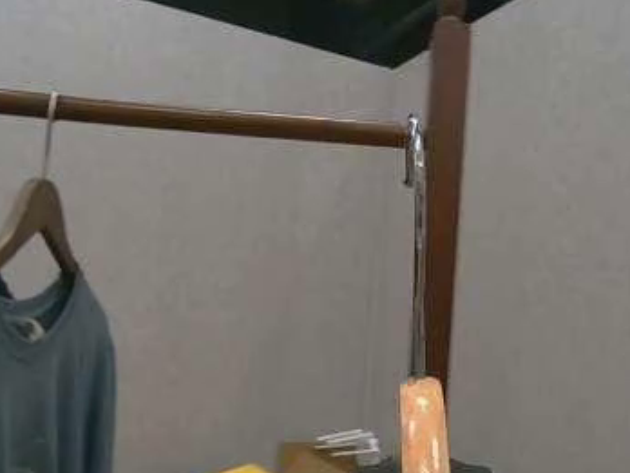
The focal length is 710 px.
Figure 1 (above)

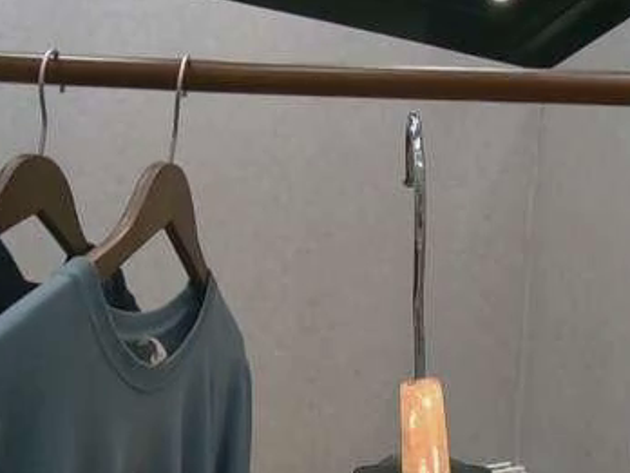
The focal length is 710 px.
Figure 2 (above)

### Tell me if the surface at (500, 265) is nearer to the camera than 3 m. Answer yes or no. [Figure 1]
yes

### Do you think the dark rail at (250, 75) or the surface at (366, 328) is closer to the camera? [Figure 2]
the dark rail at (250, 75)

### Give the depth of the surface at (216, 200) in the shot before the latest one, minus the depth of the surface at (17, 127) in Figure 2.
0.35 m

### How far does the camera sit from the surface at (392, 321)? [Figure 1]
2.50 m

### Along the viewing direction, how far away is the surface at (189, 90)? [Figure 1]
2.49 m

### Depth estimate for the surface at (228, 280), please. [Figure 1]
2.47 m

